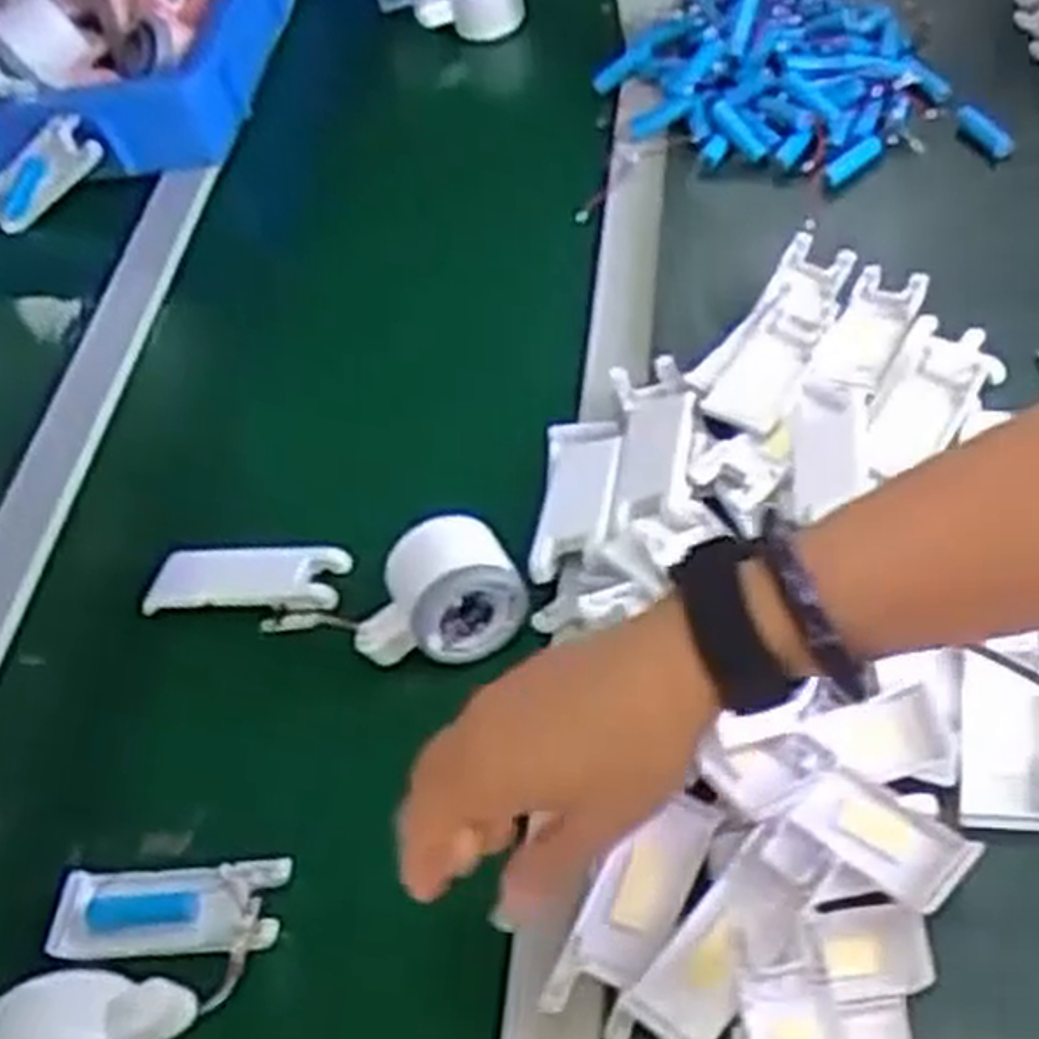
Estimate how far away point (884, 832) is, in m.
0.558
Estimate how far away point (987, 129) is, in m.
0.877
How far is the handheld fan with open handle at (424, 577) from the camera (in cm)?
67.7
